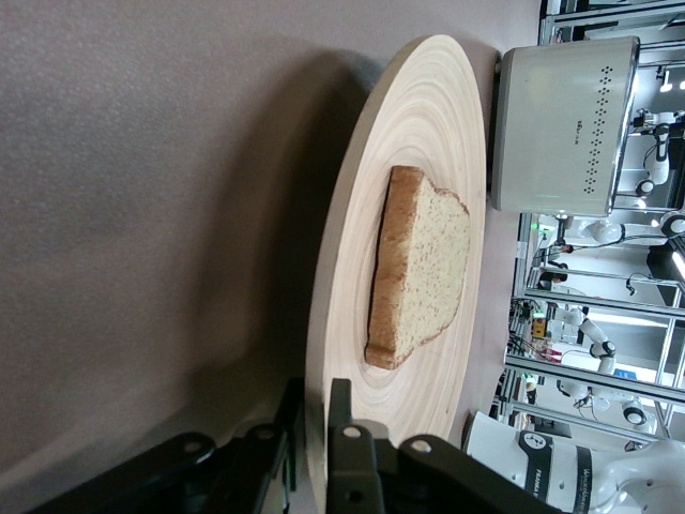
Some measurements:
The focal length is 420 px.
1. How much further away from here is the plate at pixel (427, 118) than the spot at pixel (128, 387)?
roughly 5.2 inches
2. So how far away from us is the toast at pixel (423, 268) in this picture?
roughly 10.5 inches
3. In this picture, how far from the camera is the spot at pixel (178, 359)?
roughly 5.5 inches
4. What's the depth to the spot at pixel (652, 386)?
roughly 50.3 inches
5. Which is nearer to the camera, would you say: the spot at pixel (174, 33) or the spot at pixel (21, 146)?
the spot at pixel (21, 146)
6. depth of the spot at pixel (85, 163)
roughly 4.2 inches
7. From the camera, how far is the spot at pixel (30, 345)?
roughly 3.9 inches
